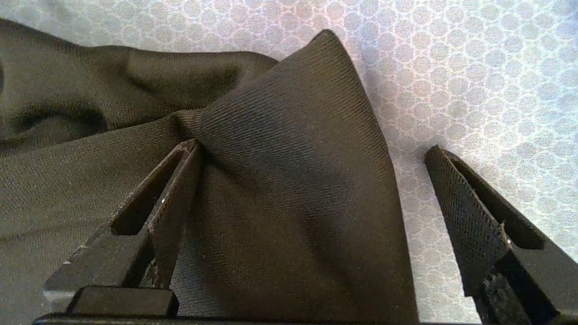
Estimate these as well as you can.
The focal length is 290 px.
(1) How far back from the lens is the spot at pixel (478, 34)?
Solution: 114 millimeters
(2) Tell me the distance from the camera to the spot at pixel (53, 29).
Solution: 124 millimeters
(3) Work out how far the spot at pixel (211, 48) is from the spot at pixel (393, 83).
Solution: 79 millimeters
(4) Taking depth into account, what's the distance between the spot at pixel (53, 29) and the spot at pixel (158, 108)?
Solution: 58 millimeters
(5) What depth does the camera see the spot at pixel (393, 83) at?
Solution: 124 millimeters
(6) Distance from the spot at pixel (478, 34) to the spot at pixel (267, 31)?
Solution: 85 millimeters
(7) depth from camera for the spot at pixel (267, 31)
Solution: 120 millimeters
(8) Estimate the camera's range to the spot at pixel (73, 16).
Solution: 123 millimeters
